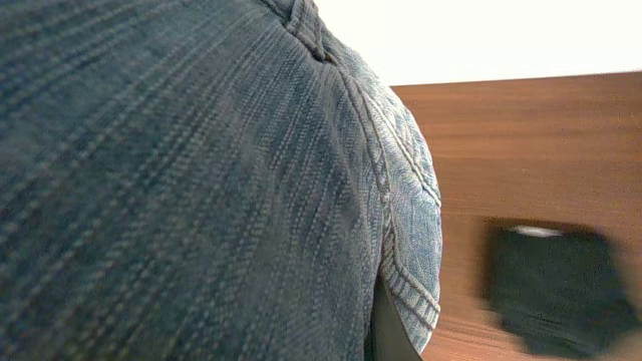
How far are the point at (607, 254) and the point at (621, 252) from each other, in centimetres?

2.8 centimetres

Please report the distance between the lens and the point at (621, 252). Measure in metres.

0.405 metres

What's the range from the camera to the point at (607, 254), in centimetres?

39.5 centimetres

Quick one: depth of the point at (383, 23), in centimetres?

49.6 centimetres

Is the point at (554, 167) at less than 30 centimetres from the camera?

No

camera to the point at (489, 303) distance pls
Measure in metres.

0.443 metres

